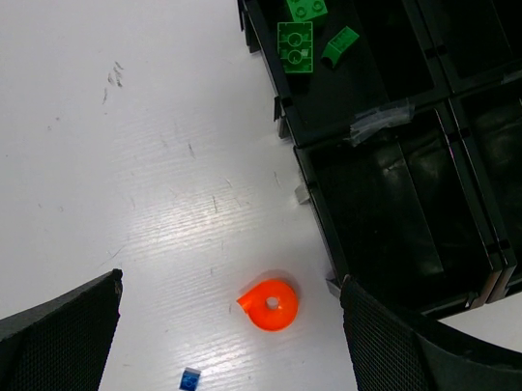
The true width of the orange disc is 4.8 cm.
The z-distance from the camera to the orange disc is 35.2 cm.
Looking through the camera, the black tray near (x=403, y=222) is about 36.0 cm away.
